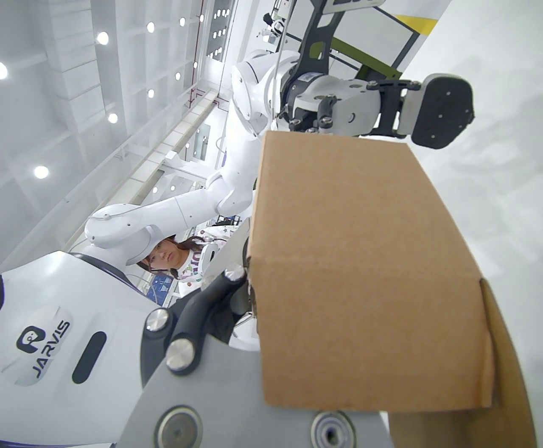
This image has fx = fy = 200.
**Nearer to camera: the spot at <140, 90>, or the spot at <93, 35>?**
The spot at <93, 35>.

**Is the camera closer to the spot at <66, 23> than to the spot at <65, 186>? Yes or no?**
Yes.

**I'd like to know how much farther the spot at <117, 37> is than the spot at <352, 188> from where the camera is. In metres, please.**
3.63 m.

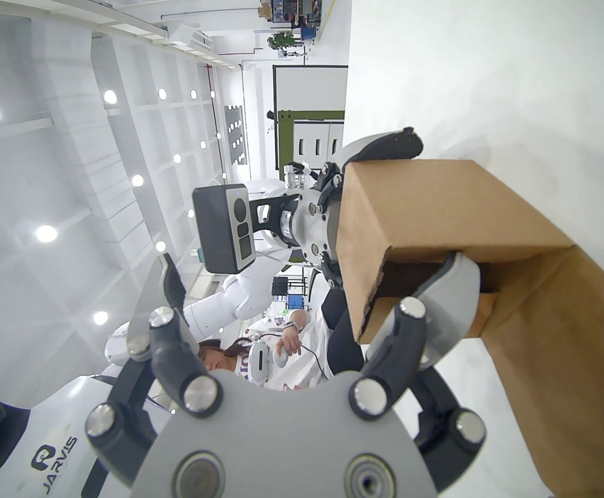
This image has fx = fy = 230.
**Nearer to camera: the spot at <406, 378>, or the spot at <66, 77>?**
The spot at <406, 378>.

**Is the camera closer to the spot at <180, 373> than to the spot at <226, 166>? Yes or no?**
Yes.

